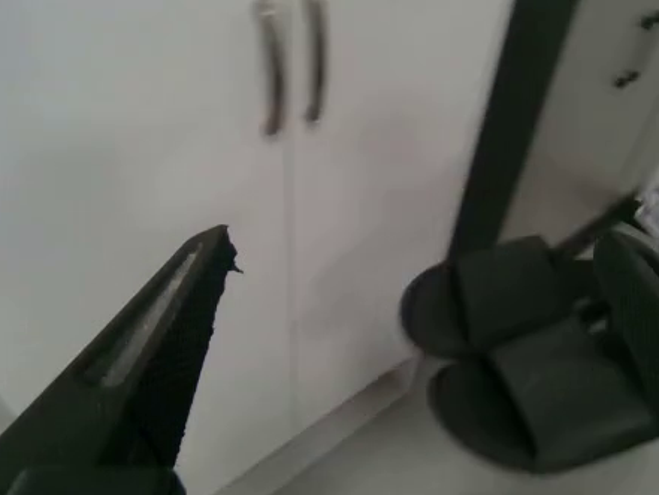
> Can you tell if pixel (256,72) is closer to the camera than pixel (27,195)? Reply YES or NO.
NO.
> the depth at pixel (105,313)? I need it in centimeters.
About 26.8 centimetres.
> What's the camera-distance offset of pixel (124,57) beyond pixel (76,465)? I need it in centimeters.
About 14.6 centimetres.
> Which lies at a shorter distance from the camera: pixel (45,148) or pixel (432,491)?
Pixel (45,148).
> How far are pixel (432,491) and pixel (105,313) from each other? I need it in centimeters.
About 62.5 centimetres.
